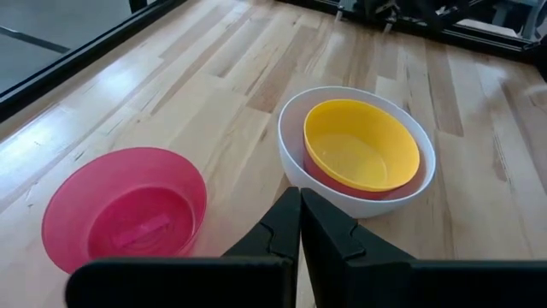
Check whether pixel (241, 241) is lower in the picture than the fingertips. yes
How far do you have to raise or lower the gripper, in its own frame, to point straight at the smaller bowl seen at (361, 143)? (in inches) down 2
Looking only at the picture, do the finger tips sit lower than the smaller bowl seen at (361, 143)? yes
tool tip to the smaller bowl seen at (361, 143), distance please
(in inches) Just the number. 10
